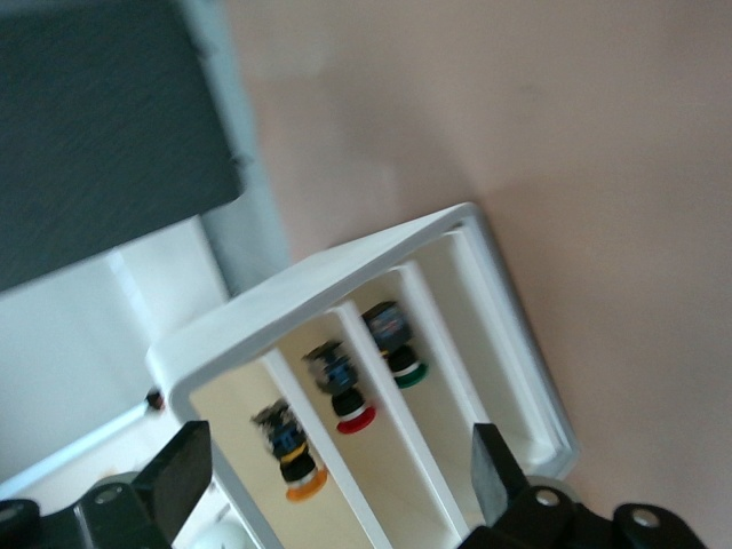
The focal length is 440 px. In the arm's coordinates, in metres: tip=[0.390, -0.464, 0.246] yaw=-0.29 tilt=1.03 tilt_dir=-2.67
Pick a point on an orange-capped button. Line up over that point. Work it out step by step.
Orange-capped button: at (301, 459)
Spot straight below the gripper: (652, 204)
Gap right in the image ≈ -0.102 m
Gap up in the image ≈ -0.194 m
Image right, in the arm's axes = (cos(yaw), sin(yaw)) = (cos(-0.29), sin(-0.29)) = (0.958, -0.286)
Image up, in the arm's axes = (-sin(yaw), cos(yaw)) = (0.286, 0.958)
Move = gap right × image right + gap up × image up = -0.102 × (0.958, -0.286) + (-0.194) × (0.286, 0.958) = (-0.153, -0.157) m
Target = tip + move = (0.390, -0.464) + (-0.153, -0.157) = (0.237, -0.621) m
Distance to move = √((-0.153)² + (-0.157)²) = 0.219 m
Lined up to begin with (within 0.02 m)? 0.219 ≥ 0.02, so no
